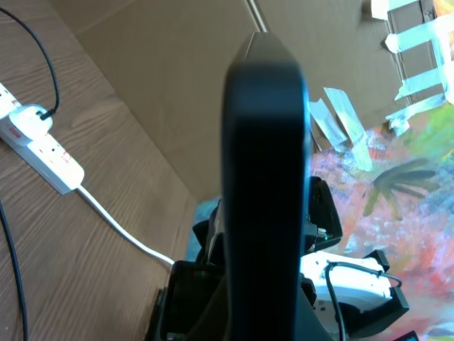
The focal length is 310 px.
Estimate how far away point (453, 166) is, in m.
1.068
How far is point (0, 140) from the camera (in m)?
0.471
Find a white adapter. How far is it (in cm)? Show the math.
Position in the image: (12, 119)
Edge pixels: (12, 147), (39, 118)
Span in the image = sqrt((39 - 12)^2 + (147 - 118)^2) = 40 px
Actual span: about 6.2 cm
Distance = focal length * actual span / span in the image = 310 * 6.2 / 40 = 48.0 cm
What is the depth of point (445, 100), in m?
0.941
